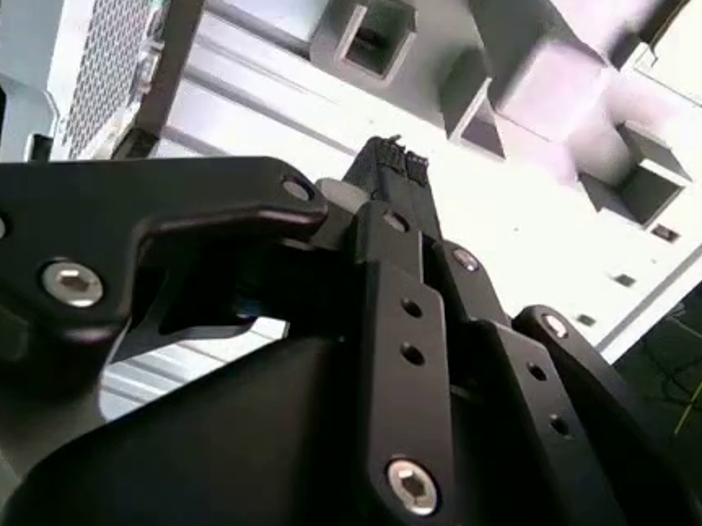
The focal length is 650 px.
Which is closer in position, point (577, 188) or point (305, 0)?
point (305, 0)

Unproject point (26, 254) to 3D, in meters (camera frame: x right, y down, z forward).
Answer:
(-0.037, -0.001, 0.074)

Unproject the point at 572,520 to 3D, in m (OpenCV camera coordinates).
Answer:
(0.027, 0.031, 0.076)

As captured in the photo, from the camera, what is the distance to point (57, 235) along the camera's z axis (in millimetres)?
79

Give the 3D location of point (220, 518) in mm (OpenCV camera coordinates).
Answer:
(-13, 26, 63)

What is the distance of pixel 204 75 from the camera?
35.9 cm

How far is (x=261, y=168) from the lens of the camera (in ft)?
0.393

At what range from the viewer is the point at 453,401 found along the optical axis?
0.101 m

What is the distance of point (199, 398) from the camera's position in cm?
7.5

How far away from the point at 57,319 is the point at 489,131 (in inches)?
12.41

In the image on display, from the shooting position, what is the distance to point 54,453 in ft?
0.203

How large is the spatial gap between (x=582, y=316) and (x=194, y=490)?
426 millimetres

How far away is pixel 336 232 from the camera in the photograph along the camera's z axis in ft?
0.417

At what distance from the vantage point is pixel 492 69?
245 millimetres

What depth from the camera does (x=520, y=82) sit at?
20.8cm

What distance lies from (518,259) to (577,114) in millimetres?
219

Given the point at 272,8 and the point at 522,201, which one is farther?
the point at 522,201

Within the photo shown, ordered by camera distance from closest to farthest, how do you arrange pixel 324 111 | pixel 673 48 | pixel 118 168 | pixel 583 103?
1. pixel 118 168
2. pixel 583 103
3. pixel 673 48
4. pixel 324 111

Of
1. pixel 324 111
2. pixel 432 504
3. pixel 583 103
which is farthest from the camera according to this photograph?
pixel 324 111

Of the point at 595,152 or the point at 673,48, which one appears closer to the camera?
the point at 673,48

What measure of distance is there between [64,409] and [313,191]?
0.064 m

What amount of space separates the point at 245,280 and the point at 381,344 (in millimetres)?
34

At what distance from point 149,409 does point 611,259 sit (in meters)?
0.401
